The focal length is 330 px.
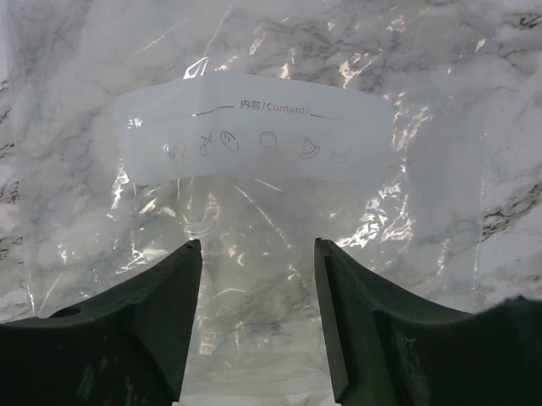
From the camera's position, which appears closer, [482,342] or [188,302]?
[482,342]

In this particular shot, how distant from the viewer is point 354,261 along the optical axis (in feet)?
0.364

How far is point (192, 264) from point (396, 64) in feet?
0.511

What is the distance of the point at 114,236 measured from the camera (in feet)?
0.675

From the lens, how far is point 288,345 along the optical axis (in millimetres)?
219

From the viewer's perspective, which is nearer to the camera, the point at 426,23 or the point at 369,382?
the point at 369,382

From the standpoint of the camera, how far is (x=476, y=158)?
198mm

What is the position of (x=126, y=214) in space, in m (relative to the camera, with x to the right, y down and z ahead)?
(-0.088, 0.007, 0.203)

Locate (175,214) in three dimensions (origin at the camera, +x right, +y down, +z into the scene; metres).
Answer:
(-0.058, 0.007, 0.203)

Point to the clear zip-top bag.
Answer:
[253, 126]

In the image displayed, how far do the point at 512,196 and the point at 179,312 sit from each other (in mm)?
205

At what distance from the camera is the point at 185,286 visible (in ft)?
0.395

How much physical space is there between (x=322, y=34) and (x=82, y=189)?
167 mm

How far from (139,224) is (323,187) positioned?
4.52 inches

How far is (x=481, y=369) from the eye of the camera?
3.8 cm

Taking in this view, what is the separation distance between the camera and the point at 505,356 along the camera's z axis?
3.4cm

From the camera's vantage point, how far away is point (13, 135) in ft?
0.639

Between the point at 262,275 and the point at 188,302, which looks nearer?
the point at 188,302
